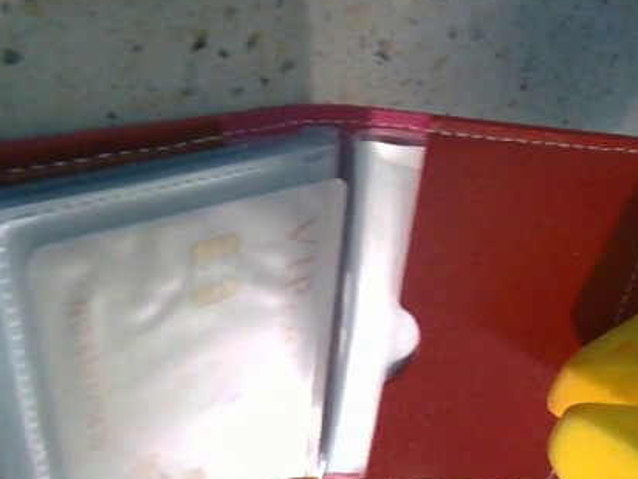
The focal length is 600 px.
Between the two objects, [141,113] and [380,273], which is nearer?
[141,113]

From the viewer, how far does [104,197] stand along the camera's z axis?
0.082 meters

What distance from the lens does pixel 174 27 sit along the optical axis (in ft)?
0.299

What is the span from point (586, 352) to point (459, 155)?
0.054m

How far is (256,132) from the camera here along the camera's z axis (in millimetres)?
104

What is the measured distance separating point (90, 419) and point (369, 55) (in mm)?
80

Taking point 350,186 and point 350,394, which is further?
point 350,394

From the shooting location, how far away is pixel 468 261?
0.416 ft

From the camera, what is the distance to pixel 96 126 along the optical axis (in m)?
0.090

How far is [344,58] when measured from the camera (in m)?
0.113

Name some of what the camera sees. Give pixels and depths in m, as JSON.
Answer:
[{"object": "pale credit card", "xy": [171, 351], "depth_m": 0.098}]

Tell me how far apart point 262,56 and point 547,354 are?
0.094 m

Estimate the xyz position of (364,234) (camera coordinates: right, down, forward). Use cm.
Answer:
(0.9, -0.1, 11.9)

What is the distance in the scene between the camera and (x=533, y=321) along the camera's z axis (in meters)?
0.135

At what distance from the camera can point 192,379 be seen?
10.3 cm

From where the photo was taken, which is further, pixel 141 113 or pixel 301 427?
pixel 301 427

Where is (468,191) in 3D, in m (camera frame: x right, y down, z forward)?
(0.030, -0.009, 0.119)
